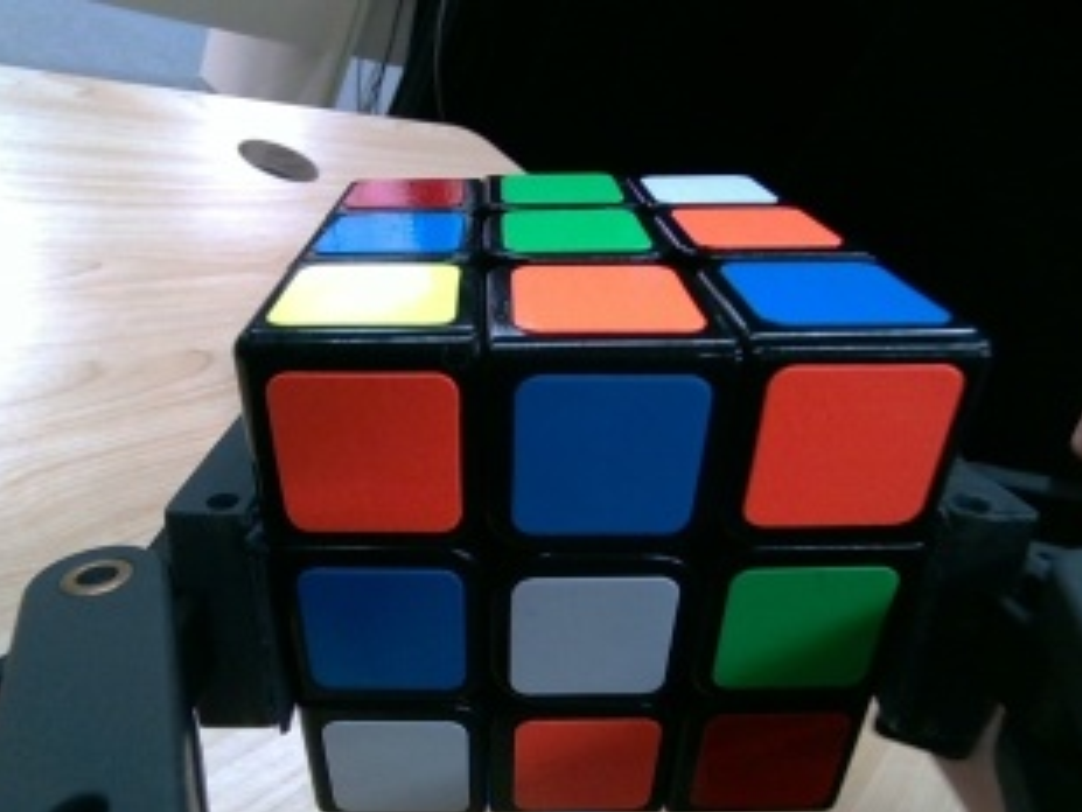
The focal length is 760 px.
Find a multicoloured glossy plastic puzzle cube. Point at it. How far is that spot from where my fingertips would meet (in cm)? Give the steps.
Where the fingertips would meet: at (546, 433), depth ≈ 11.2 cm
Multicoloured glossy plastic puzzle cube: at (607, 397), depth ≈ 6.4 cm
Forward = object depth - fingertip depth = 6.4 - 11.2 = -4.8 cm
Right of the fingertips ≈ 0.1 cm
Down from the fingertips ≈ -0.4 cm
Distance = √(forward² + right² + down²) = √((-4.8)² + 0.1² + (-0.4)²) = 4.8 cm
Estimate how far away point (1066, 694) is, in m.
0.061
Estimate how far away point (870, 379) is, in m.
0.063
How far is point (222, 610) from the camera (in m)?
0.075
